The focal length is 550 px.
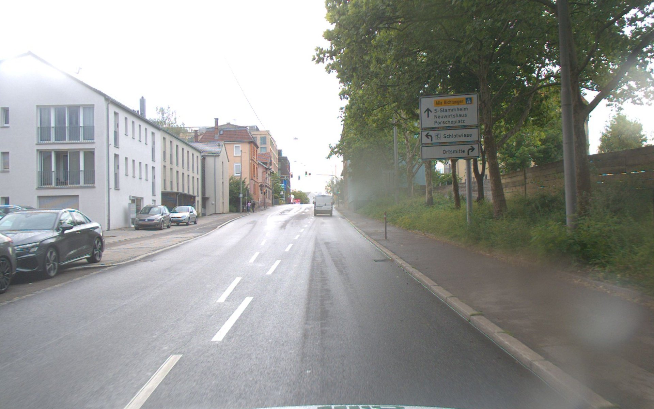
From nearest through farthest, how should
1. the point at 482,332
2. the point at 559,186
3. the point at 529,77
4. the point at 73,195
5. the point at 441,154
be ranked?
1. the point at 482,332
2. the point at 441,154
3. the point at 559,186
4. the point at 529,77
5. the point at 73,195

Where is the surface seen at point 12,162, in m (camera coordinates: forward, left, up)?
(35.02, 20.40, 2.34)

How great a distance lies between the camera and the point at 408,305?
8412mm

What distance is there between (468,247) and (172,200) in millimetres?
40946

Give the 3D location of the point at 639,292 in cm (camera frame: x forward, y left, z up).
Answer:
(777, -434, -123)

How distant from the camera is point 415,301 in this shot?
865 cm

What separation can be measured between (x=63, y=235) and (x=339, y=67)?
726cm

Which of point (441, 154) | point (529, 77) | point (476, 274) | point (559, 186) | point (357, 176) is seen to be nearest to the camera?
point (476, 274)

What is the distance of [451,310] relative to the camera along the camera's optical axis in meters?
8.01

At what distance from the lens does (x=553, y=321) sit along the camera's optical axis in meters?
6.62

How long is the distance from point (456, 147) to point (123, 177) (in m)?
27.0

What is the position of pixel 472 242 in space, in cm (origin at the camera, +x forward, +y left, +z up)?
(1654, -422, -117)

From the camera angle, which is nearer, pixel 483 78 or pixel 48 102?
pixel 483 78

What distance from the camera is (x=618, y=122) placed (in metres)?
70.5

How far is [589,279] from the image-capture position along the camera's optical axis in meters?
9.26

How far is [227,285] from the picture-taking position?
1055cm

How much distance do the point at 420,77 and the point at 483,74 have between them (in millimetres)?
2663

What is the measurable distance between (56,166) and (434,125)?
26.9m

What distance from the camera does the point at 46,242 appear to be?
37.7 ft

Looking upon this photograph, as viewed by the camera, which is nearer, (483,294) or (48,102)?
(483,294)

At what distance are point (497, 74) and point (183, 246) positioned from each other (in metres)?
14.0

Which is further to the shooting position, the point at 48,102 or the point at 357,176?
the point at 357,176

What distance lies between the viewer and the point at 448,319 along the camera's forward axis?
7390 millimetres
